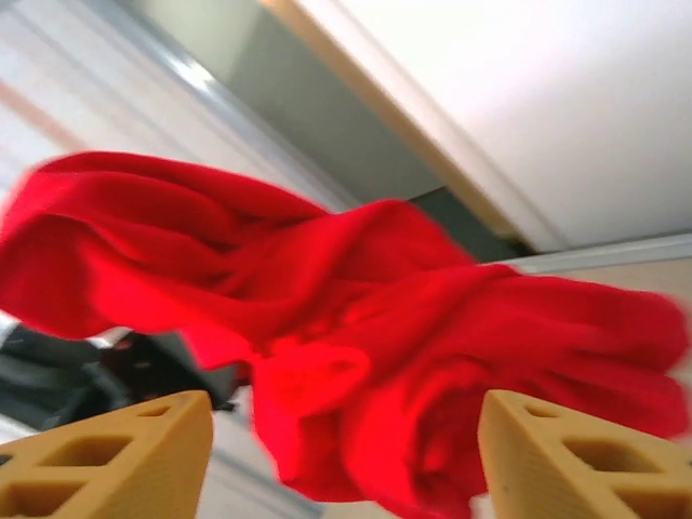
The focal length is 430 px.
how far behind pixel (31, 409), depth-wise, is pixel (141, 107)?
About 49.6cm

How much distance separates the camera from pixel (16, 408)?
About 27.4cm

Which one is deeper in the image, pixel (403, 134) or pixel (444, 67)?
Pixel (403, 134)

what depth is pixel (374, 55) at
About 66.6cm

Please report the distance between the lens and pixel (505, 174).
About 73.6cm

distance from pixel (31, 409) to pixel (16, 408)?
About 1.0cm

